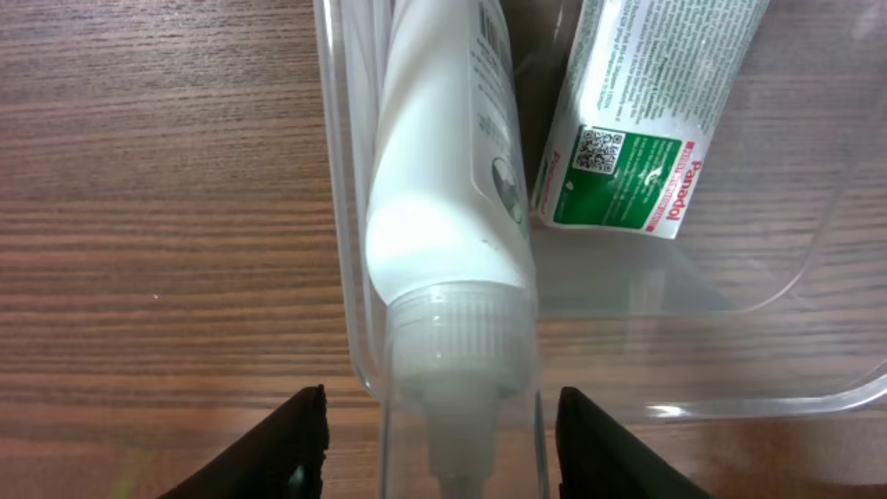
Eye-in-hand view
[request] How far from the tips of my gripper is the white-and-green carton near (x=657, y=54)?
[reply] About 11.4 centimetres.
[request] From the fingertips, how far forward (along the gripper axis) is the container near (x=715, y=323)?
[reply] About 10.9 centimetres.
[request] Exercise: find the lateral displacement from the fingertips to the container near (x=715, y=323).
[reply] 13.2 centimetres to the right.
